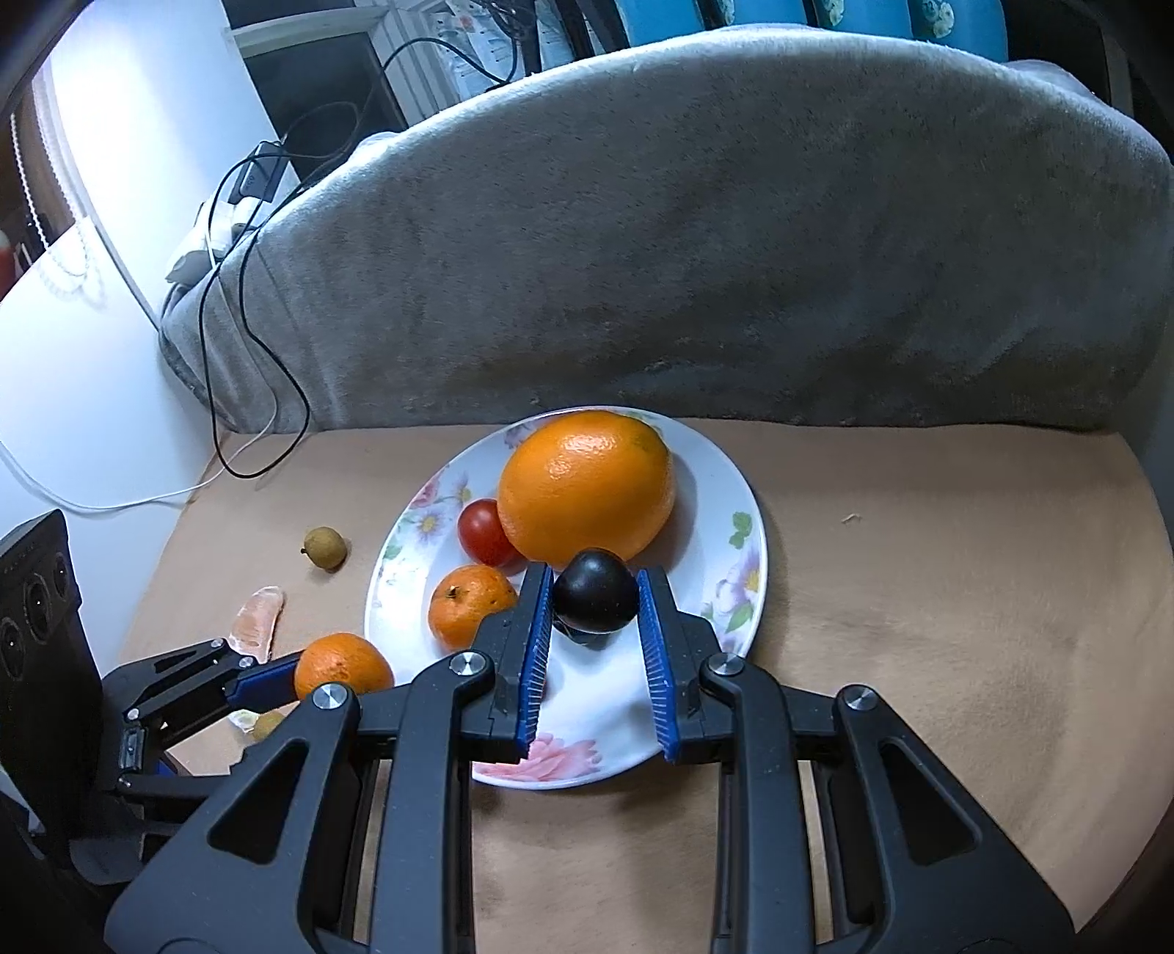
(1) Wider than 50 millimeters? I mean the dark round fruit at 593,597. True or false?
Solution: false
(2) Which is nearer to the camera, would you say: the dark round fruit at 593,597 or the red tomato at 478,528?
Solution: the dark round fruit
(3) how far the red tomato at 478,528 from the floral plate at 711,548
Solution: 104 millimeters
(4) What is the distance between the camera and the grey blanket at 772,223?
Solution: 146 millimeters
